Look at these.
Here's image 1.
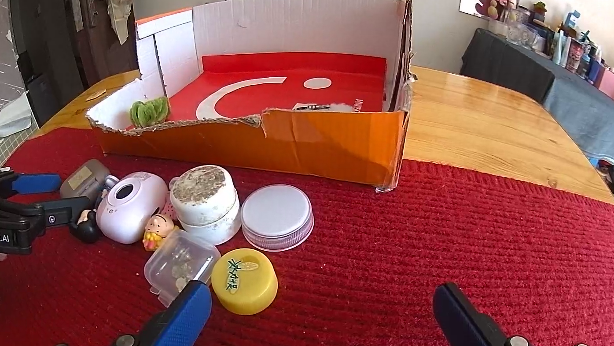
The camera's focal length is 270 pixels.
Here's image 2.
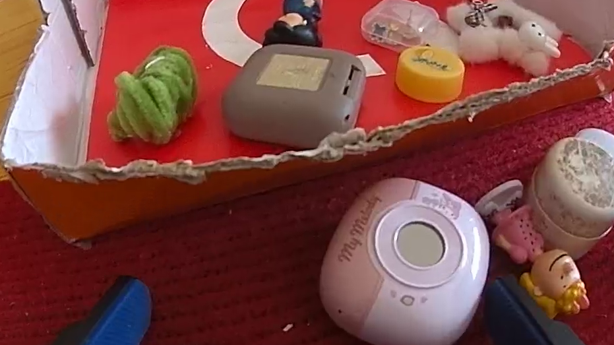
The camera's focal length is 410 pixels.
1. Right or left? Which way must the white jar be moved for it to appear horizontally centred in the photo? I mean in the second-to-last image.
right
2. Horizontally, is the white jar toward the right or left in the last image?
right
